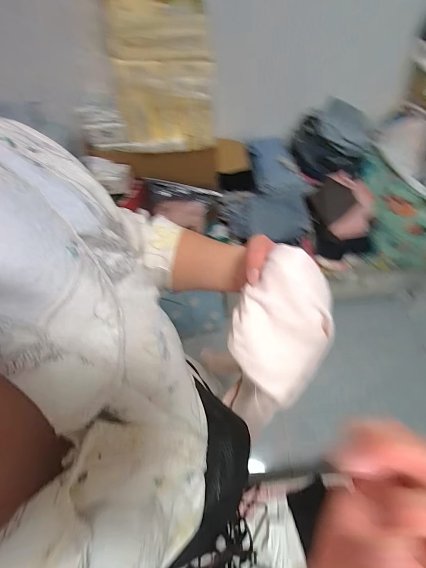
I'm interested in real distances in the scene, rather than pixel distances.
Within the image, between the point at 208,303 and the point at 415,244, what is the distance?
2.970 ft

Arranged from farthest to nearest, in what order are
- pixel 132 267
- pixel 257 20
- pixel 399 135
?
pixel 399 135 → pixel 257 20 → pixel 132 267

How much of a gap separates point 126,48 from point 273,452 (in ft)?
4.45

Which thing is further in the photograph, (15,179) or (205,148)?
(205,148)

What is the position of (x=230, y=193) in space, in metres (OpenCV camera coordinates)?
(0.074, -0.361, 1.136)

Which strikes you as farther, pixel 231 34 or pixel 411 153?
pixel 411 153

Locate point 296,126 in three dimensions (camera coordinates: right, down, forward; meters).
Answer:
(0.353, -0.654, 1.159)

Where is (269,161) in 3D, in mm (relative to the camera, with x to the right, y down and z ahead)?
(231, -491, 1122)

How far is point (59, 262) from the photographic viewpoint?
0.638ft

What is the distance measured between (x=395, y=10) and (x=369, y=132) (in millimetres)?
384

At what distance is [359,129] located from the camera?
1109mm

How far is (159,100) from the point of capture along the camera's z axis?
812mm

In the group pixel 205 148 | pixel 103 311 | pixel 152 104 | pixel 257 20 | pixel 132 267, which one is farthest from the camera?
pixel 205 148

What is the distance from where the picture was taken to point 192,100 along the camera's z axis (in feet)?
2.70

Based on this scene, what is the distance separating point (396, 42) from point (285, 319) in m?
1.52

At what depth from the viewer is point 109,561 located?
0.21 metres

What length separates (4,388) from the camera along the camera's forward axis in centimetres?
17.1

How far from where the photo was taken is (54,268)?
0.628 ft

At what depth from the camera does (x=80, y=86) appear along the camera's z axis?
813 mm

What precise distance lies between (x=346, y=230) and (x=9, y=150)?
1.03m

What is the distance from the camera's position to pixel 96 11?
659mm

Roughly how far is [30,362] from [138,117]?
0.87m

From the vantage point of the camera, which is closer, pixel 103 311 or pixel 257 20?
pixel 103 311
